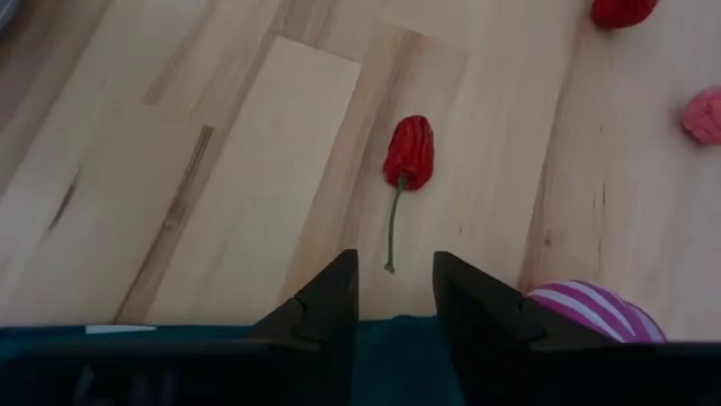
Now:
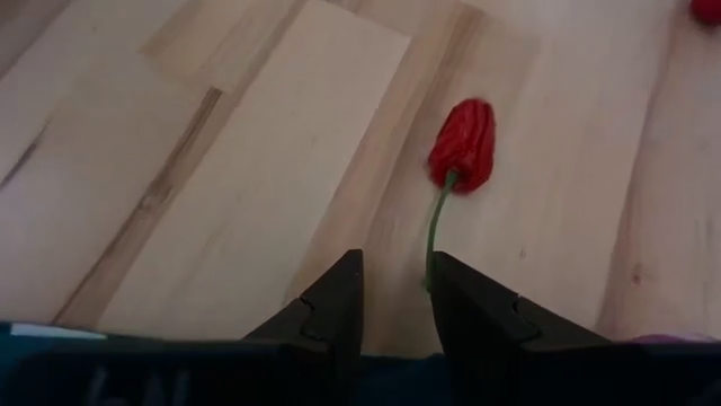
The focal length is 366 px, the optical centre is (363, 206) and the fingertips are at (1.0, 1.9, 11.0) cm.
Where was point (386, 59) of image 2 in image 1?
[343, 85]
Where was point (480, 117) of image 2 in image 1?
[418, 132]
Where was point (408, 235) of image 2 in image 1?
[373, 228]
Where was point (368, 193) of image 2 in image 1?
[339, 197]
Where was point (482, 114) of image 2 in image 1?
[420, 129]
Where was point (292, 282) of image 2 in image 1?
[288, 271]
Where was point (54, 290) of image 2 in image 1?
[109, 298]
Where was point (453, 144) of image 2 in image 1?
[400, 155]
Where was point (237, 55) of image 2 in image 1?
[221, 95]
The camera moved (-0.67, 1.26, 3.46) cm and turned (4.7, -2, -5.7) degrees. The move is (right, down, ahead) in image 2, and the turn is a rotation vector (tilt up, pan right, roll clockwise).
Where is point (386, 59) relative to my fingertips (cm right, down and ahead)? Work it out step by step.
Match in image 1: (343, 85)
Lens distortion: small
Without the rotation = (343, 85) rotated by (-4.7, 2, 5.7) degrees = (366, 117)
Disparity in y = 117 − 59 = 58 px
Pixels from centre = 117 − 206 = -89 px
Depth = (focal length × move down − pixels from centre × move ahead) / disparity = (366 × 1.26 − (-89) × 3.46) / 58 = (461.16 − (-307.94)) / 58 = 769.1 / 58 = 13.3 cm
Right of the camera = (x − centre x) × depth / focal length = (386 − 363) × 13.3 / 366 = 0.8 cm
Down from the camera = (y − centre y) × depth / focal length = (59 − 206) × 13.3 / 366 = -5.3 cm
From the fingertips = (right, down, depth) − fingertips = (0.8, -5.3, 13.3) − (1.0, 1.9, 11.0) = (-0.2, -7.2, 2.3) cm
Would the fingertips close on that exact spot? no
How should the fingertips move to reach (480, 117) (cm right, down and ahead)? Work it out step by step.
Match in image 1: (418, 132)
Lens distortion: small
Without the rotation = (418, 132) rotated by (-4.7, 2, 5.7) degrees = (436, 169)
Disparity in y = 169 − 117 = 52 px
Pixels from centre = 169 − 206 = -37 px
Depth = (focal length × move down − pixels from centre × move ahead) / disparity = (366 × 1.26 − (-37) × 3.46) / 52 = (461.16 − (-128.02)) / 52 = 589.18 / 52 = 11.3 cm
Right of the camera = (x − centre x) × depth / focal length = (480 − 363) × 11.3 / 366 = 3.6 cm
Down from the camera = (y − centre y) × depth / focal length = (117 − 206) × 11.3 / 366 = -2.7 cm
From the fingertips = (right, down, depth) − fingertips = (3.6, -2.7, 11.3) − (1.0, 1.9, 11.0) = (2.6, -4.6, 0.3) cm
Would the fingertips close on that exact spot? no
